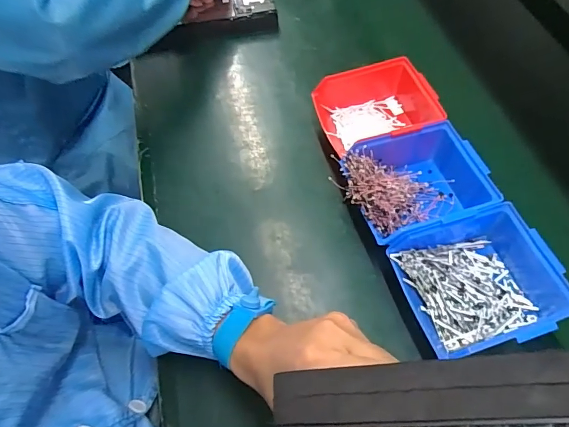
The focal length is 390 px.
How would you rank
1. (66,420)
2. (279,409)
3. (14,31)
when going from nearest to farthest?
1. (279,409)
2. (66,420)
3. (14,31)

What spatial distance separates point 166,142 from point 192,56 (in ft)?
0.625

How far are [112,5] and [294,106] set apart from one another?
260 mm

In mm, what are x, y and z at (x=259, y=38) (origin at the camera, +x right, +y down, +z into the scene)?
(-41, -291, 655)

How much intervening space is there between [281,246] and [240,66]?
0.321 metres

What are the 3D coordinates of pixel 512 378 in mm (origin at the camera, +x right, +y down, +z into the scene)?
(82, 59, 141)

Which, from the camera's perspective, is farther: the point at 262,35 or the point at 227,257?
the point at 262,35

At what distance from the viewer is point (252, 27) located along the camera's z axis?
658 mm

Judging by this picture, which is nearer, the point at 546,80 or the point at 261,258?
the point at 261,258

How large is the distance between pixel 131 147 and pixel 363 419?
29.20 inches

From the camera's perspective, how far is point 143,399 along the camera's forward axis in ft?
1.463

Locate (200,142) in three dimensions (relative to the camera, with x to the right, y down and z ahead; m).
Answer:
(-0.116, -0.098, 0.543)

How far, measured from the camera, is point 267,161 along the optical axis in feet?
1.726

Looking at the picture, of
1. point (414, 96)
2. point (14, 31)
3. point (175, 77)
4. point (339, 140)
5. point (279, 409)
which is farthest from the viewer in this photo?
point (175, 77)

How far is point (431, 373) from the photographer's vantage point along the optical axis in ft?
0.496

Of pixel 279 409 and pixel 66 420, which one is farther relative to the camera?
pixel 66 420

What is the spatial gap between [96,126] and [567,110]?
0.916m

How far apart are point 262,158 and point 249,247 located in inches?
5.29

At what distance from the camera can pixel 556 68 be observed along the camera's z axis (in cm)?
76.2

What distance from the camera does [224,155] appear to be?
530 mm

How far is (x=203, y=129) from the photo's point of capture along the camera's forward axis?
558 mm

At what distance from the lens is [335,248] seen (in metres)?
0.459

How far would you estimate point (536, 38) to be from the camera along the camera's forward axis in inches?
30.74
